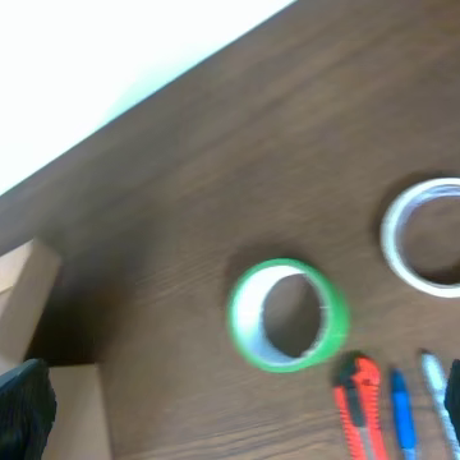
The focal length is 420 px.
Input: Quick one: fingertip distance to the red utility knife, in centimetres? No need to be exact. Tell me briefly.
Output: It measures 27 centimeters.
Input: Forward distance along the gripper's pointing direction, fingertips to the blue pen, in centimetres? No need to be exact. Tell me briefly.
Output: 16 centimeters more.
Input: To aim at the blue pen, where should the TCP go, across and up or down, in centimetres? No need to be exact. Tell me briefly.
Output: Shift 11 centimeters right and 18 centimeters down.
